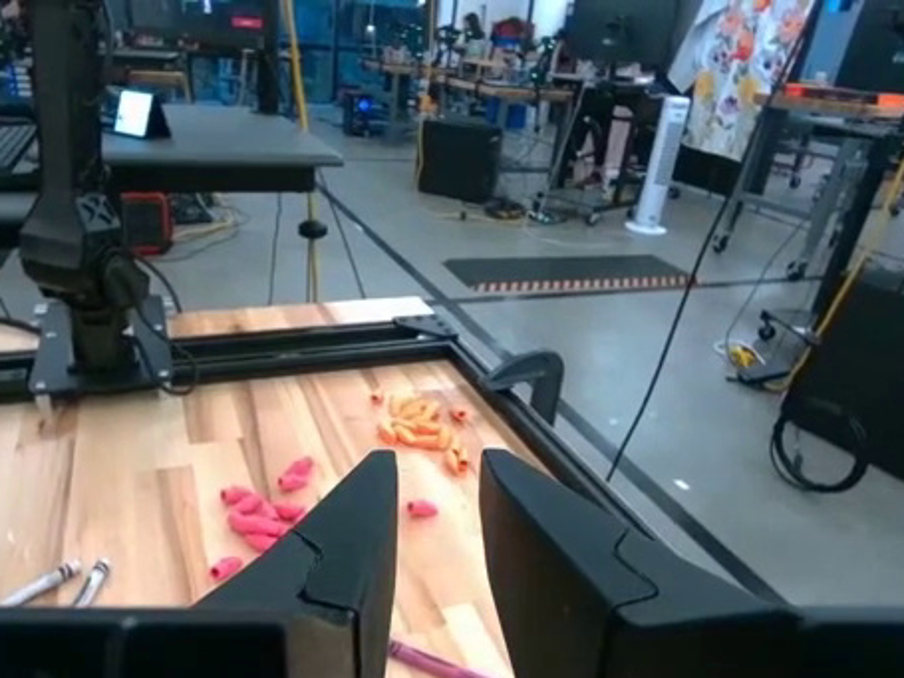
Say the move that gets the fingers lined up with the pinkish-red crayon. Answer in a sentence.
The planar move that aligns the end effector with the pinkish-red crayon is 1.4 inches right and 9.7 inches down.
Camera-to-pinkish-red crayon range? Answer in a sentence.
The depth of the pinkish-red crayon is 14.6 inches.
